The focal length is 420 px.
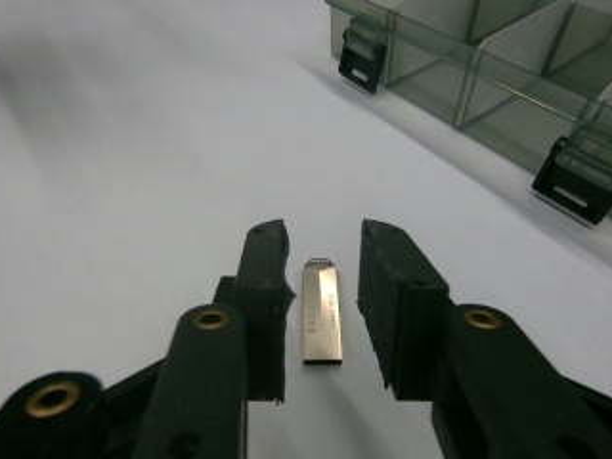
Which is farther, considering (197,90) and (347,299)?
(197,90)

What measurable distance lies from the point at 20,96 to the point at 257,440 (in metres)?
0.242

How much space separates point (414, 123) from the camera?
0.206 m

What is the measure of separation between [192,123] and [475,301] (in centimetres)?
15.8

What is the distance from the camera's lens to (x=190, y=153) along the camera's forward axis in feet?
0.649

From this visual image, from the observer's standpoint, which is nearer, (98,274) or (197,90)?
(98,274)

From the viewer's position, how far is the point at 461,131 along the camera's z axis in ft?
0.652

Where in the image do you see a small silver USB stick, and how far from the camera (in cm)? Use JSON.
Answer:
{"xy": [322, 310], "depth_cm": 13.9}

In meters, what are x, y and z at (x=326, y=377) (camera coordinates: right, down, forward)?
(0.006, 0.045, 0.128)

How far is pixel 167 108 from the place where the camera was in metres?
0.224

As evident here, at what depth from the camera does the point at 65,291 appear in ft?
0.493

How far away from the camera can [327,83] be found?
232mm

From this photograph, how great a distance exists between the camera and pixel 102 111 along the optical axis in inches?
8.82

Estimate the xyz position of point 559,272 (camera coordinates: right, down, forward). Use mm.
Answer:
(88, 15, 149)

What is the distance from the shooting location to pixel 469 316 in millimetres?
71

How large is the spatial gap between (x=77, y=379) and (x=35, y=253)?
12.8 centimetres

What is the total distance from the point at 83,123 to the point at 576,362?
0.241 metres

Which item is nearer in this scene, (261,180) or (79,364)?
(79,364)
